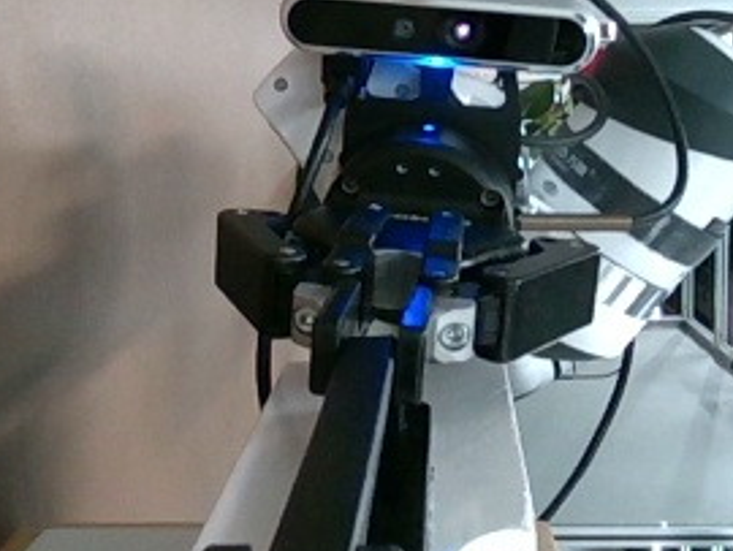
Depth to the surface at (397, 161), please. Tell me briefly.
The depth is 35.3 cm.
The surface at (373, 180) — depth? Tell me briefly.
Roughly 35.3 cm.
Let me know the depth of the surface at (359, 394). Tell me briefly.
Somewhere near 20.9 cm.
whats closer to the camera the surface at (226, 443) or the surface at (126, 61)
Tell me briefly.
The surface at (126, 61), it seems.
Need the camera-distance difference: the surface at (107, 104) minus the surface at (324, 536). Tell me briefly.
The surface at (107, 104) sits 36.8 cm further back.
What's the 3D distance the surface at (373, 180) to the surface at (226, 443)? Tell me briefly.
Around 49.8 cm, point to point.
